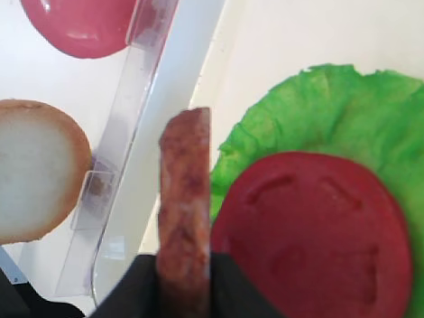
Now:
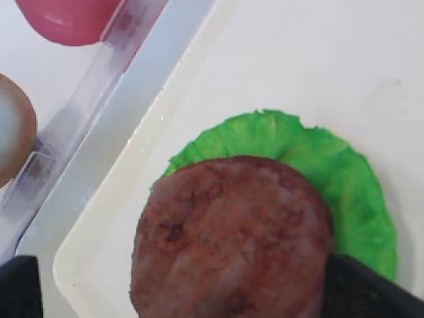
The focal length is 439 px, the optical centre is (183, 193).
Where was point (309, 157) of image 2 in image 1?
[376, 108]
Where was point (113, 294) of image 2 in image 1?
hidden
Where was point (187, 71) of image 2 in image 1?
[221, 49]
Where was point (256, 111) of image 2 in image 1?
[302, 71]
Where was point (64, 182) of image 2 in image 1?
[123, 194]
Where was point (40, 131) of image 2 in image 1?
[94, 149]
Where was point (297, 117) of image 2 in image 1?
[351, 66]
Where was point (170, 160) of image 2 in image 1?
[220, 148]
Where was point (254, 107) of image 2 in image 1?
[300, 68]
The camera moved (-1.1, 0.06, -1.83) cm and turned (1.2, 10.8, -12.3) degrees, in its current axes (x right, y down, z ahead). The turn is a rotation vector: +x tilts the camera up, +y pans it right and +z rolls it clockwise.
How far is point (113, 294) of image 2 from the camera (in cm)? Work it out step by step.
Match in image 1: hidden, so can't triangulate
Depth ≈ 25.5 cm
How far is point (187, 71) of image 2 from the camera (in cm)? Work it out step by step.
Match in image 1: (221, 49)
Lens distortion: small
Without the rotation = (221, 49) rotated by (-1.2, -10.8, 12.3) degrees = (167, 62)
Parallax in x = 167 - 187 = -20 px
Pixels from centre = 167 - 183 = -16 px
Depth = (focal length · move right - pixels from centre · move ahead) / parallax = (439 · (-1.1) - (-16) · (-1.83)) / (-20) = (-482.9 - 29.28) / (-20) = -512.18 / (-20) = 25.6 cm
